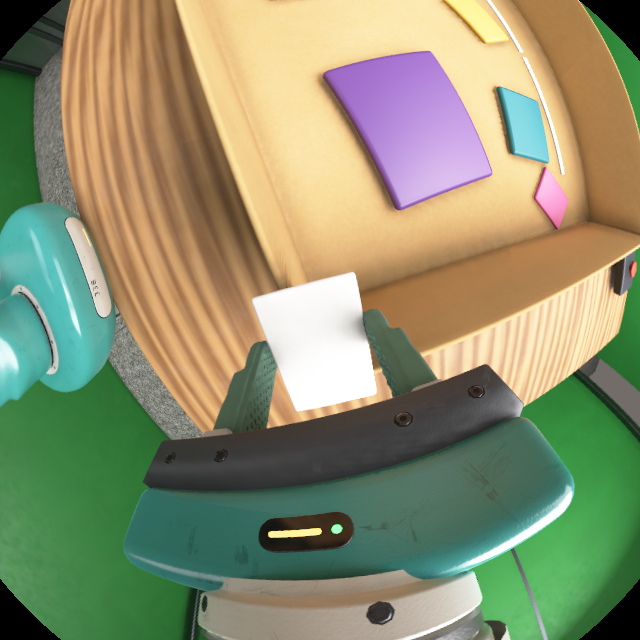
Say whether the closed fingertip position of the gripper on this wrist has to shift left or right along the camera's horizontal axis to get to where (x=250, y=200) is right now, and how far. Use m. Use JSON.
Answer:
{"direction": "left", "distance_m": 0.041}

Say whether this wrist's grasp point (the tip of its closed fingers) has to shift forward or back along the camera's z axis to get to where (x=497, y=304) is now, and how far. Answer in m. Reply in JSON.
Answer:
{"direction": "forward", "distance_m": 0.046}

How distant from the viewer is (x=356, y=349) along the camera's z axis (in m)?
0.15

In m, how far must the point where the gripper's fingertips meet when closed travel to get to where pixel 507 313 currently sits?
0.17

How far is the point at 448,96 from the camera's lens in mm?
210

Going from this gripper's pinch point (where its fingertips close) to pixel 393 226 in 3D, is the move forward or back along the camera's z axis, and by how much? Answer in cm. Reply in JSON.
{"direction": "forward", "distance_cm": 15.6}

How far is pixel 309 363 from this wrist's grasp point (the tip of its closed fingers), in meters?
0.02

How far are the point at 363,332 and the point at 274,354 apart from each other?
0.06 metres

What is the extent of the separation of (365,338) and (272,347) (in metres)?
0.06

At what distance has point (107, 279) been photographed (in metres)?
0.32

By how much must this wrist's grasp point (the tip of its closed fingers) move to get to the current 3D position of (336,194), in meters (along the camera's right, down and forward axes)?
(0.022, -0.172, 0.137)

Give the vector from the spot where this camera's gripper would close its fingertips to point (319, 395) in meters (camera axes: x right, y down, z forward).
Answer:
(0.001, 0.040, 0.013)

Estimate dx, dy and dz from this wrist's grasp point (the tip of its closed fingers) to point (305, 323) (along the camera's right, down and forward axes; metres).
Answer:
(-0.007, -0.010, -0.010)

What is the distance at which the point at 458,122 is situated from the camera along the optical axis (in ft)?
0.75

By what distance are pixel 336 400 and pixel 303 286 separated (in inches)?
3.35

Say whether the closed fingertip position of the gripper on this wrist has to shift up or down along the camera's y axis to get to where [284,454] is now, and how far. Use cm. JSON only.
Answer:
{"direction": "down", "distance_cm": 2.1}

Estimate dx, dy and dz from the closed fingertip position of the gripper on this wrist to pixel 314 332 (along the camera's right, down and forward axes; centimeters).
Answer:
(-0.2, -0.5, -0.7)

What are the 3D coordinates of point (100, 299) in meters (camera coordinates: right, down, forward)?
(-0.348, -0.032, 0.284)

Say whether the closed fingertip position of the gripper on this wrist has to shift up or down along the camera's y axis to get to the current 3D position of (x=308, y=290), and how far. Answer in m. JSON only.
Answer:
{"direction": "up", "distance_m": 0.028}

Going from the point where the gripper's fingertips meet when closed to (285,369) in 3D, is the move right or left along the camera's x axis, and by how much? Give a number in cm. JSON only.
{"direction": "left", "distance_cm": 2.1}
